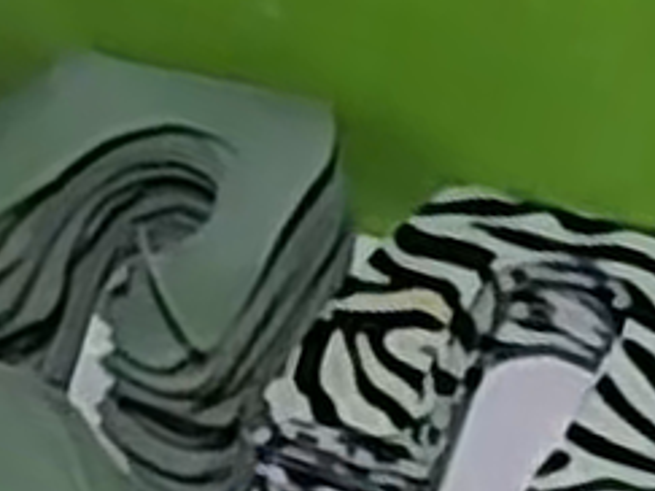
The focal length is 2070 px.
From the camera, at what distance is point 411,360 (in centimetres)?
73.0

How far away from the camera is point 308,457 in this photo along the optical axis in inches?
28.04

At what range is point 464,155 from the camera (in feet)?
2.55

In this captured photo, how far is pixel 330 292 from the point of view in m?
0.76

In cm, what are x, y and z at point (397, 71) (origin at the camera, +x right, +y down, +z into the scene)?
(2.6, -6.4, 76.3)

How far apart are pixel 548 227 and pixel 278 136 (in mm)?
109

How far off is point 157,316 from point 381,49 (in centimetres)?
12.7

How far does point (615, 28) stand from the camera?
0.69 metres

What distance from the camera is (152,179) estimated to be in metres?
0.81

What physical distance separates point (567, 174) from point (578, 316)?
5.4 cm

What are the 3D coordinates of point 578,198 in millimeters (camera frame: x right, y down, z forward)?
(93, -18, 765)

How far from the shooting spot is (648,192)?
0.75 meters

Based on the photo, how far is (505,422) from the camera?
2.530 ft

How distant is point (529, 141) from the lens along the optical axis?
0.76m

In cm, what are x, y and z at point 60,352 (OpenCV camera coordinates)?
(-10.1, 4.1, 79.8)
